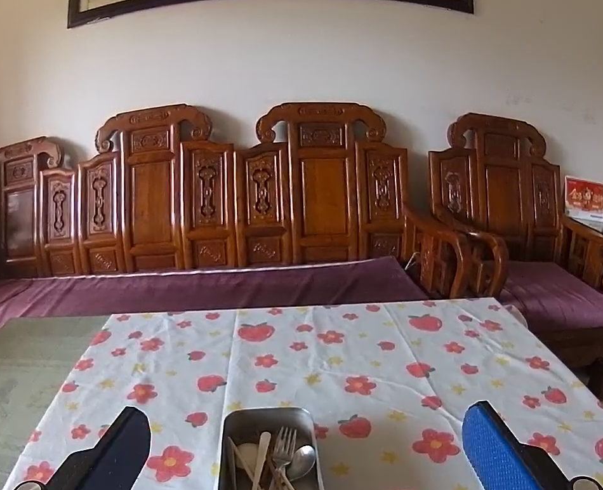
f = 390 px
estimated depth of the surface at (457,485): 1.4 ft
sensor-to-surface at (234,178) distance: 5.1 ft
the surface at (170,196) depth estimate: 5.1 ft
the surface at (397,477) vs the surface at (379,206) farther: The surface at (379,206)
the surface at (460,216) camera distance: 5.3 ft
